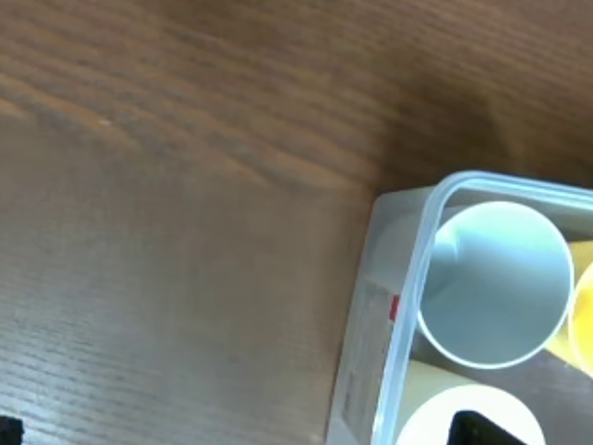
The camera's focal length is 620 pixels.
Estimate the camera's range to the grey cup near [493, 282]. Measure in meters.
0.343

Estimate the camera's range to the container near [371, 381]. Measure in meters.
0.296

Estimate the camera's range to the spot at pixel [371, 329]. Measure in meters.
0.323

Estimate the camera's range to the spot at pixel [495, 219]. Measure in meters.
0.310

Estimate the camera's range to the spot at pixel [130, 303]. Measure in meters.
0.337

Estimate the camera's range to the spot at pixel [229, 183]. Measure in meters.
0.347

